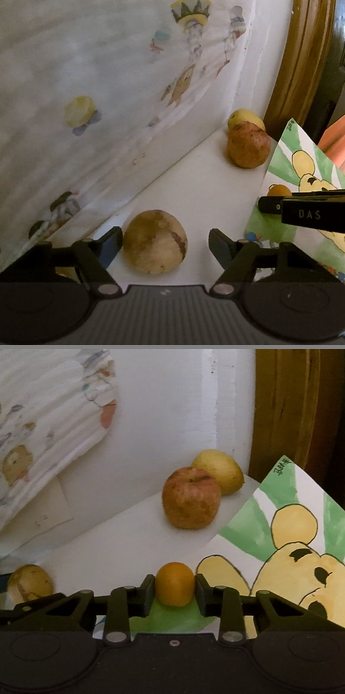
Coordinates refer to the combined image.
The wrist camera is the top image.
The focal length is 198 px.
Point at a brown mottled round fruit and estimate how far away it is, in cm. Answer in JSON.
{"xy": [155, 241], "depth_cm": 12.4}
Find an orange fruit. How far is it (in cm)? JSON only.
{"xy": [280, 190], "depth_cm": 21.3}
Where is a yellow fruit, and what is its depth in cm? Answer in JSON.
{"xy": [243, 118], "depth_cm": 27.8}
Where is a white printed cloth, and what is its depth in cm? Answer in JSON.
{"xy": [71, 106], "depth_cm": 7.1}
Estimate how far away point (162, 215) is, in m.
0.139
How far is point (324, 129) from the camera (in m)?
0.409
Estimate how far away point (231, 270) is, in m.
0.072
